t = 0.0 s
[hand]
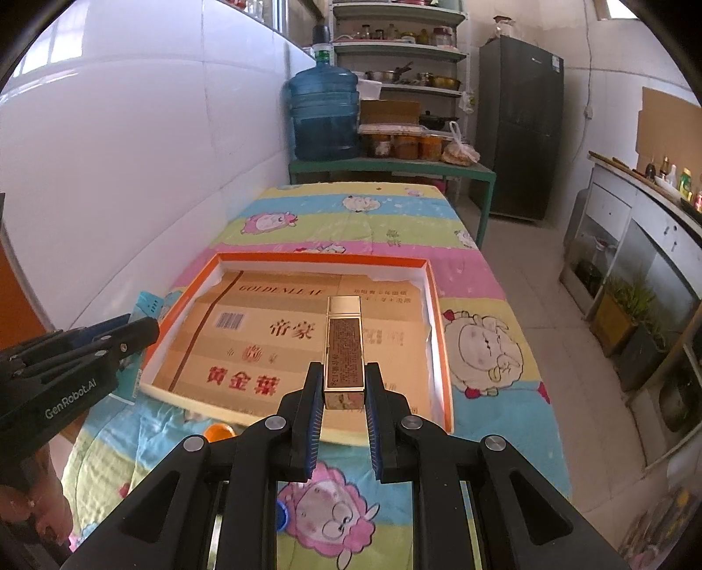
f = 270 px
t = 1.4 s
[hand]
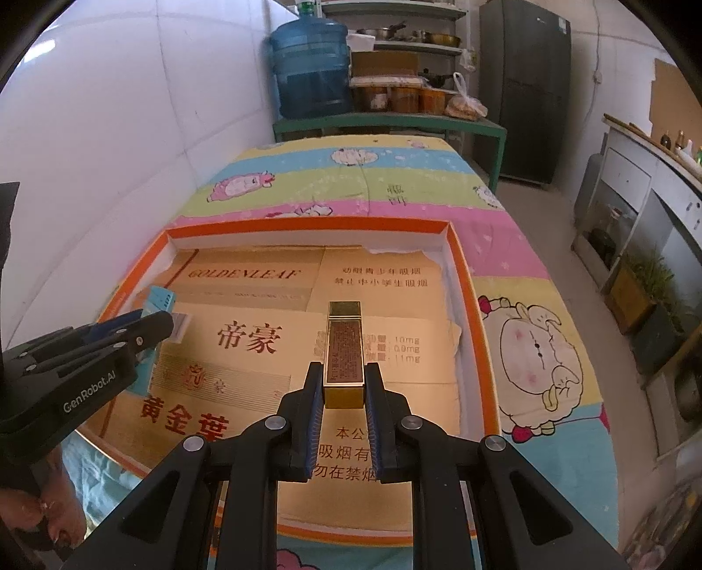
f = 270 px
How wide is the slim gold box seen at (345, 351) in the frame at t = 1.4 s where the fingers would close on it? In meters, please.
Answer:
Close to 0.017 m.
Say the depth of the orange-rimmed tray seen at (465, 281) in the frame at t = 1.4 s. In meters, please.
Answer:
Depth: 0.173 m.
